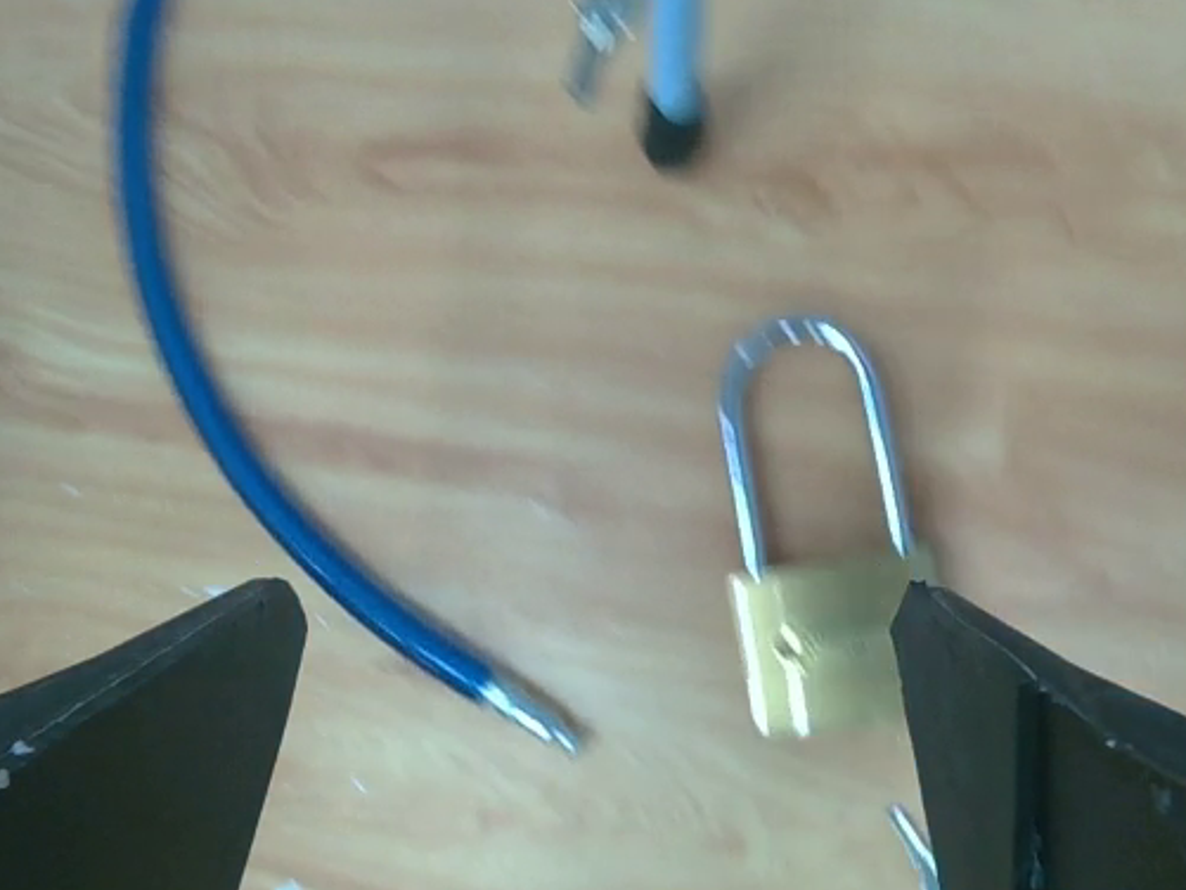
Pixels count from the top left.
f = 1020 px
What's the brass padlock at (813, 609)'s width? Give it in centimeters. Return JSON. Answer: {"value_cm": 4.6}
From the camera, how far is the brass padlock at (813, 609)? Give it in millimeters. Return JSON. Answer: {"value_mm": 282}
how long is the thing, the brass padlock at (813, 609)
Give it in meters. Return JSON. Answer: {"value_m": 0.116}
